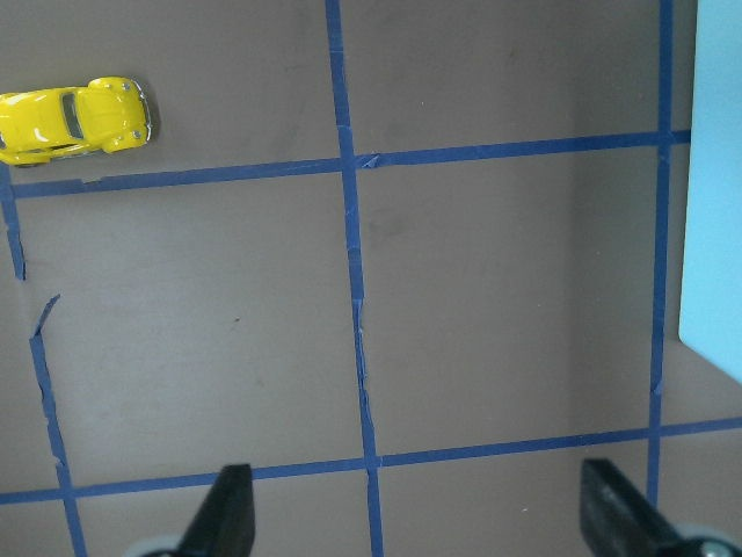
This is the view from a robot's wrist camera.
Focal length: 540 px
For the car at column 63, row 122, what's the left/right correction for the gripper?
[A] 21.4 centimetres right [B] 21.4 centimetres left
[B]

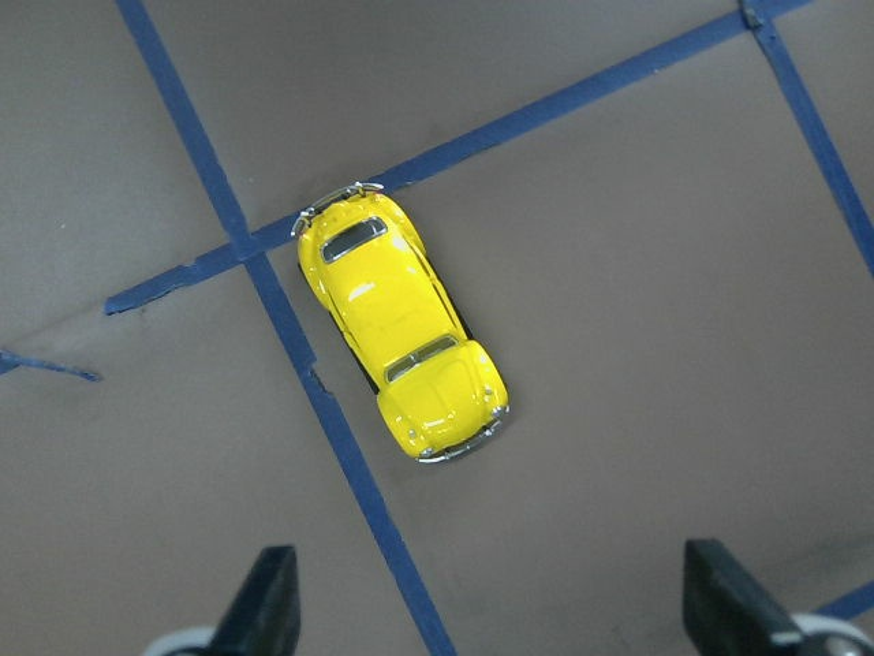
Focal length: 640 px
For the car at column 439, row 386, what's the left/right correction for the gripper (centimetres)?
1.2 centimetres left

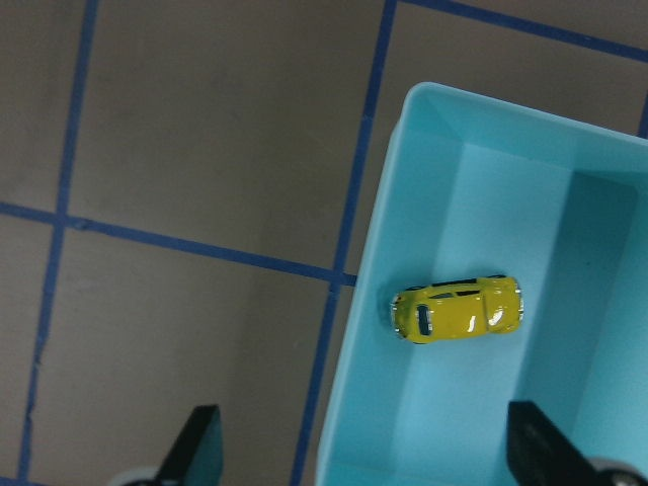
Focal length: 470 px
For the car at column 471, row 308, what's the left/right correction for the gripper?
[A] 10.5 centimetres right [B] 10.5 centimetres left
[A]

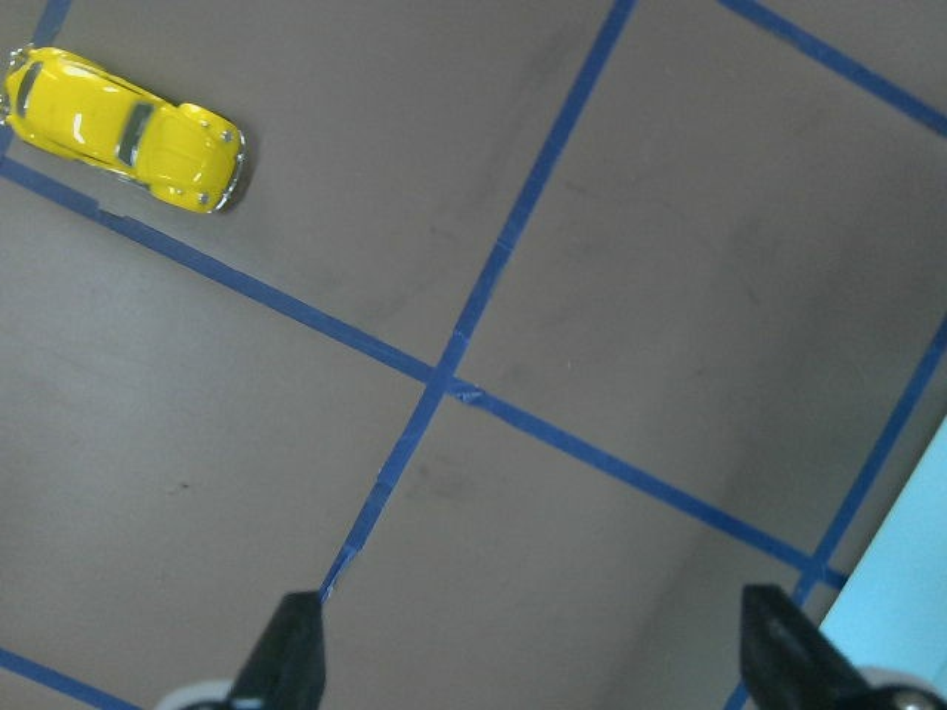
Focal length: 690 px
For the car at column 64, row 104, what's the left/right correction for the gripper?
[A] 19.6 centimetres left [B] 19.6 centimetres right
[A]

